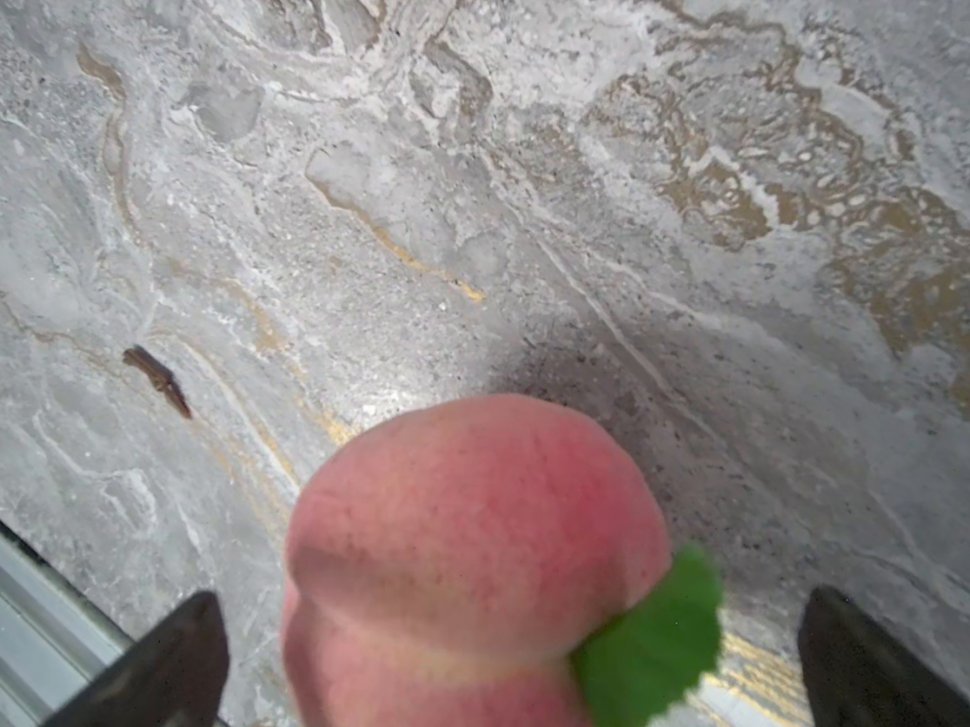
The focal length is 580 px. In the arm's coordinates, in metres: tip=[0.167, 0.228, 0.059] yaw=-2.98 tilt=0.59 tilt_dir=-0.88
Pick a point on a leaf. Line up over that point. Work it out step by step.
Leaf: pixel (641, 663)
Going straight down, the gripper lands at: (523, 625)
Error right in the picture ~ 0.022 m
Error up in the picture ~ 0.008 m, ignoring height (the point only appears below the landing spot because of the viewpoint)
Picture right, in the arm's axes = (cos(yaw), sin(yaw)) = (cos(-2.98), sin(-2.98)) = (-0.987, -0.161)
Picture up, in the arm's axes = (-sin(yaw), cos(yaw)) = (0.161, -0.987)
Move = error right * picture right + error up * picture up = 0.022 * (-0.987, -0.161) + 0.008 * (0.161, -0.987) = (-0.020, -0.011) m
Goal = tip + move = (0.167, 0.228) + (-0.020, -0.011) = (0.147, 0.217) m
Distance to move = sqrt((-0.020)**2 + (-0.011)**2) = 0.023 m
Already lined up (within 0.02 m)? 0.023 >= 0.02, so no
